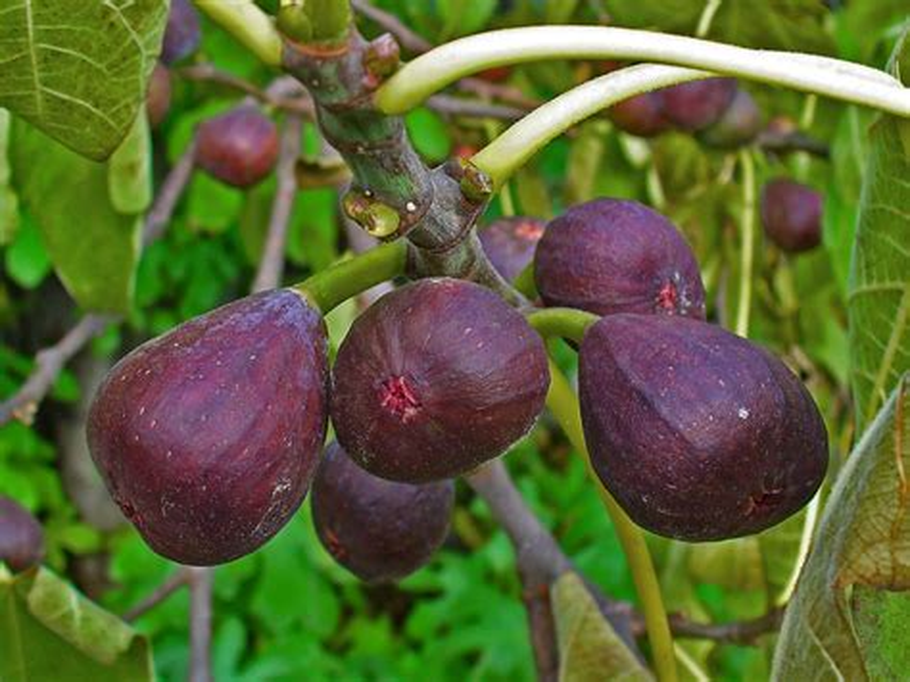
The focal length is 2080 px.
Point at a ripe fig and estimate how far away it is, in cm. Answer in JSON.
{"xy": [215, 427], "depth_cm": 39.4}
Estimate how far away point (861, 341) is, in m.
0.47
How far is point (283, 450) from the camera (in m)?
0.40
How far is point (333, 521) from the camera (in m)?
0.49
